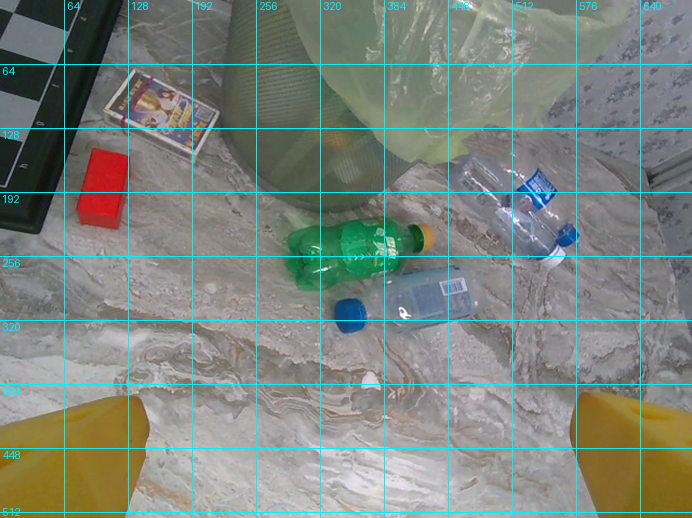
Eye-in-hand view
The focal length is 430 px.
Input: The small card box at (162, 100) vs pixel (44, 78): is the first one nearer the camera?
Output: No
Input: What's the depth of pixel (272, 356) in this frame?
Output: That's 391 millimeters.
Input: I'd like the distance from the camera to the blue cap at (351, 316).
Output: 392 millimeters from the camera.
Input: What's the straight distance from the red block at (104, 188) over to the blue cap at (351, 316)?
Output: Roughly 236 millimeters.
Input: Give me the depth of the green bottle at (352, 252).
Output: I'd say 399 millimeters.
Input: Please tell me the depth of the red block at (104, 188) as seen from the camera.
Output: The camera is 348 millimeters from the red block at (104, 188).
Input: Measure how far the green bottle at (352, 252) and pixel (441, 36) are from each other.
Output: I'd say 225 millimeters.
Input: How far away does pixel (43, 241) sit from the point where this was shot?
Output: It's roughly 343 millimeters from the lens.
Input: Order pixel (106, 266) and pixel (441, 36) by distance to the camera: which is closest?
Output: It looks like pixel (441, 36) is nearer.
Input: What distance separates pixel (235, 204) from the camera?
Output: Somewhere near 426 millimeters.
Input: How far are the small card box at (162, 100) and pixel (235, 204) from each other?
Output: Close to 123 millimeters.
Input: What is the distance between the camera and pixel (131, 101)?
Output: I'd estimate 397 millimeters.
